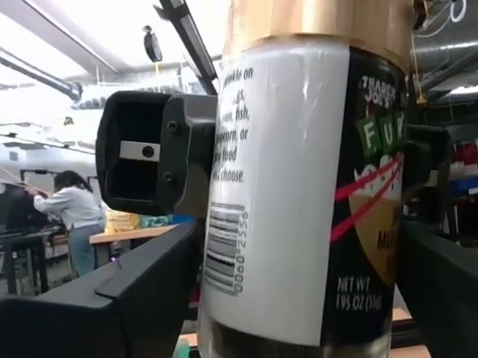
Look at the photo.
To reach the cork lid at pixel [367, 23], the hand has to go right.
